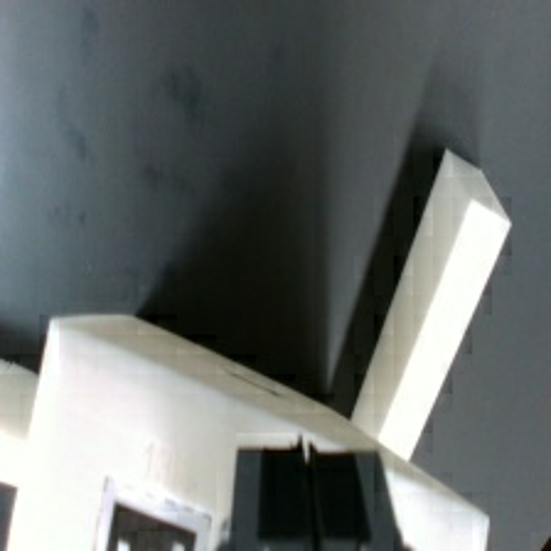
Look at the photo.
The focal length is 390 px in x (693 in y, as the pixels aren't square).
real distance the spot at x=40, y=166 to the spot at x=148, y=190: 5.1cm
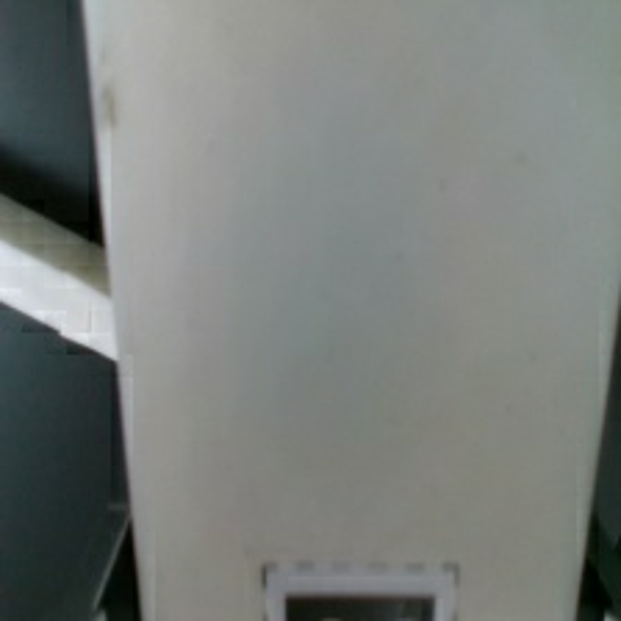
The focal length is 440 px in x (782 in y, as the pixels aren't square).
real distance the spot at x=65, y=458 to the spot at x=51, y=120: 12.3cm
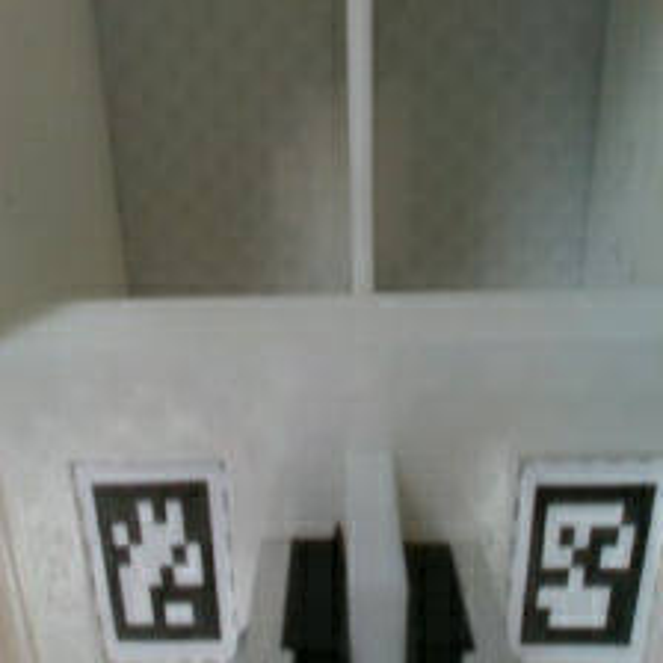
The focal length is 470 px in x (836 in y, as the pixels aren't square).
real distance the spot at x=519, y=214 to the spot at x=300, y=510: 8.1cm
